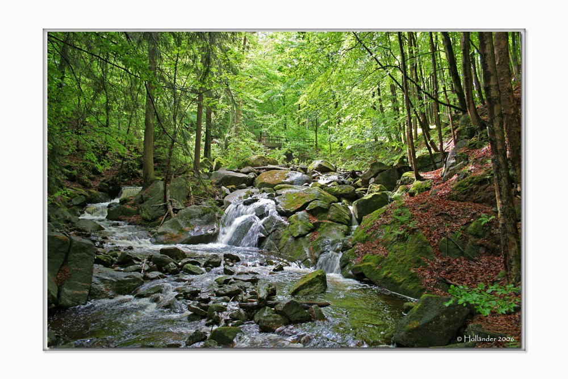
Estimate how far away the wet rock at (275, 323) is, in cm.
339.3
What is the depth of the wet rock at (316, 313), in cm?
368.6
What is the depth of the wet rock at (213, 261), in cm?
587.5
